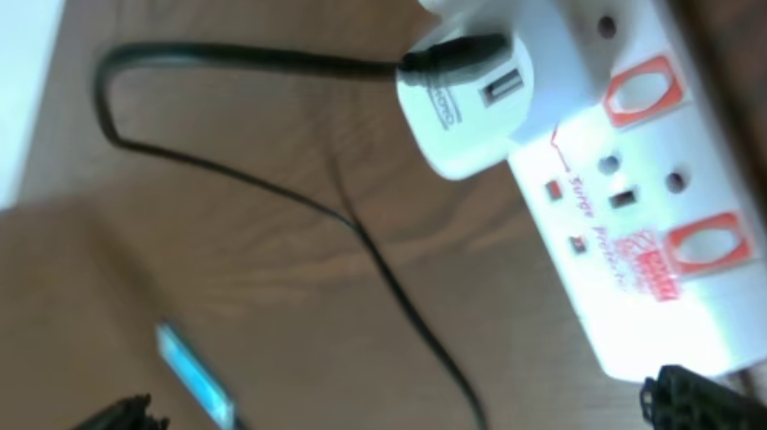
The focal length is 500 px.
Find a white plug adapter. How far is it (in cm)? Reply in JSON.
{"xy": [472, 119], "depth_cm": 15.9}
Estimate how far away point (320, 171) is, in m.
0.31
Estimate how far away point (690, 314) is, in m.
0.17
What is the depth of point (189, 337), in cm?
57.0
